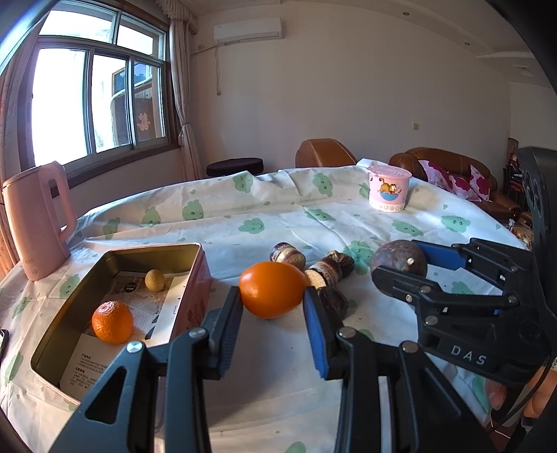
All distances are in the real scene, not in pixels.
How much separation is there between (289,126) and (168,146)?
4.419 ft

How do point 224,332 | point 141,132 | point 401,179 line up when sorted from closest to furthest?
point 224,332 < point 401,179 < point 141,132

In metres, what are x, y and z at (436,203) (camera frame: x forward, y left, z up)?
(0.355, -0.353, 0.076)

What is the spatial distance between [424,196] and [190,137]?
2300 mm

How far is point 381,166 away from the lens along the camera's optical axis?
42.1 centimetres

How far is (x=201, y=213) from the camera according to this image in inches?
15.66

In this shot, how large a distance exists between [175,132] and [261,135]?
3.216 ft

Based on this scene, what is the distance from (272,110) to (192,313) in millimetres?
2473

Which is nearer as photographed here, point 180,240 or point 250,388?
point 250,388

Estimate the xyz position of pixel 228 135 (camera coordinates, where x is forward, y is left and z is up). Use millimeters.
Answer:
(2268, 523, 1221)

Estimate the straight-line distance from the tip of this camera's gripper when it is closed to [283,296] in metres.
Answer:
0.025

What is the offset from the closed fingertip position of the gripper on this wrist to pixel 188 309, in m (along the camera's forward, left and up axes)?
(0.026, 0.068, -0.022)

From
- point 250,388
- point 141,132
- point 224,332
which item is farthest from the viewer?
point 141,132

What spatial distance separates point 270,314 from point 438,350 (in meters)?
0.092

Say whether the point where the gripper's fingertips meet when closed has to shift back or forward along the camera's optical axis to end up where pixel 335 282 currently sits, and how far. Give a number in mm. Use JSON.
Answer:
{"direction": "forward", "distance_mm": 70}

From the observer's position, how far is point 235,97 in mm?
2045

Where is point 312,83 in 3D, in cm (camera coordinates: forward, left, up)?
(191.9, -44.9, 175.7)

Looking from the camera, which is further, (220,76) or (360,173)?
(220,76)

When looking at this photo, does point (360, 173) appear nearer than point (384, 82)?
Yes

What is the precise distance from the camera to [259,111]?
2125mm

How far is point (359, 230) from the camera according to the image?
32.5 centimetres

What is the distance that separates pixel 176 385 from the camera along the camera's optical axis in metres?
0.047

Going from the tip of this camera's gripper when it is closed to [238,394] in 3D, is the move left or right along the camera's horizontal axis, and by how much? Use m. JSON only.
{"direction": "left", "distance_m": 0.025}

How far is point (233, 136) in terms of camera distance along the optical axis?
2278 mm

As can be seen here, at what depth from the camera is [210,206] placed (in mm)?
402

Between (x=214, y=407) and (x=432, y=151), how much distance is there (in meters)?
2.985

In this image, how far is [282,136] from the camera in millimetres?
2255
